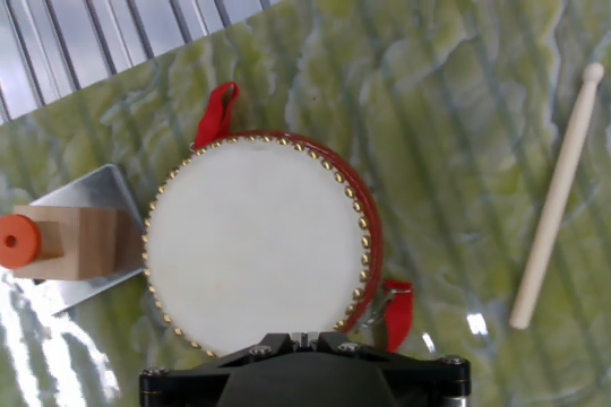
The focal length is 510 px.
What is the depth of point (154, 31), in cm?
48.5
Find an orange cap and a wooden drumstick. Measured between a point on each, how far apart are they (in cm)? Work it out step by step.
Orange cap: at (14, 236), depth ≈ 38.8 cm
Wooden drumstick: at (549, 224), depth ≈ 42.5 cm
Difference in the image plane ≈ 42.2 cm
Depth difference = 42.5 - 38.8 = 3.7 cm
Total distance = sqrt(difference in the image plane^2 + depth difference^2) = sqrt(42.2^2 + 3.7^2) = 42.4 cm
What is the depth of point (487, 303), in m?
0.45
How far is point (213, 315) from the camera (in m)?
0.36
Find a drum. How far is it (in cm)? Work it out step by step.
Location: (263, 253)
Opposite edges: (145, 260), (377, 215)
Size in pixels = sqrt((377 - 145)^2 + (260 - 215)^2) = 236 px
Real size ≈ 17.3 cm
Depth = focal length * real size / size in pixels = 510 * 17.3 / 236 = 37.4 cm
